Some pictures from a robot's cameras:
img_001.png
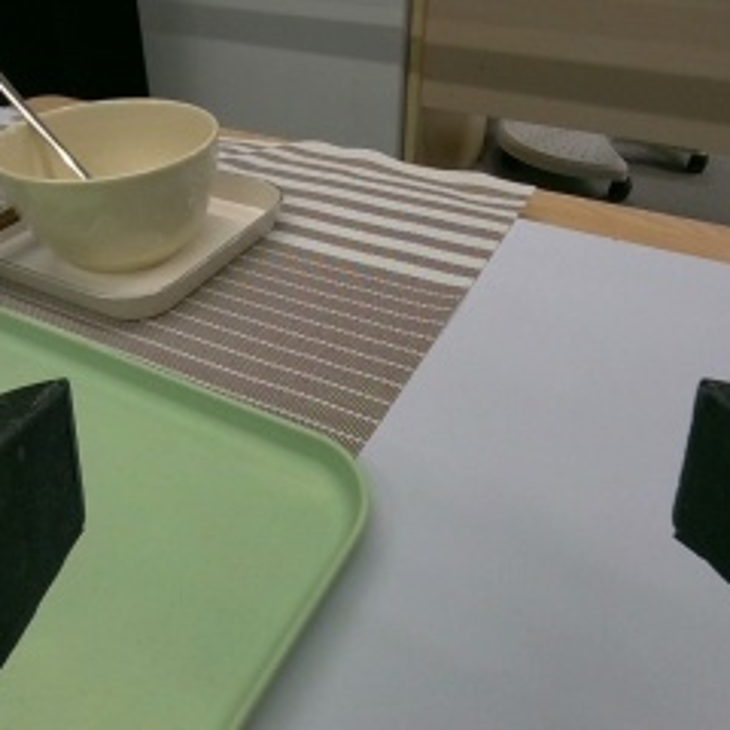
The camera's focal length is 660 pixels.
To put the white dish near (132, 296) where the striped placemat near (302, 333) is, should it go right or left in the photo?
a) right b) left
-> a) right
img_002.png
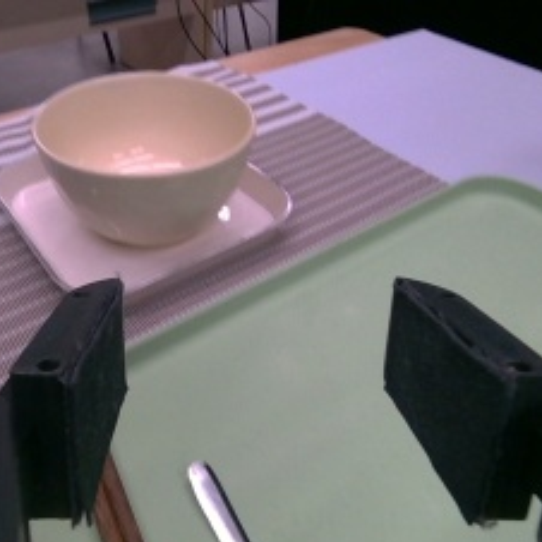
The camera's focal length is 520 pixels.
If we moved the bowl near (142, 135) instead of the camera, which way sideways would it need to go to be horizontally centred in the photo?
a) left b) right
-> b) right
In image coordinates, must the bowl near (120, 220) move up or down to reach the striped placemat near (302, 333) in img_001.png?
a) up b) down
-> b) down
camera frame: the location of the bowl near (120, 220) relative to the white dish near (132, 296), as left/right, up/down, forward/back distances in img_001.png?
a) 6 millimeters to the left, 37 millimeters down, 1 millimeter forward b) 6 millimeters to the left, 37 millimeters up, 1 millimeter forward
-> b) 6 millimeters to the left, 37 millimeters up, 1 millimeter forward
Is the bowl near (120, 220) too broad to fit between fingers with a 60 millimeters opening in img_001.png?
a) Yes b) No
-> a) Yes
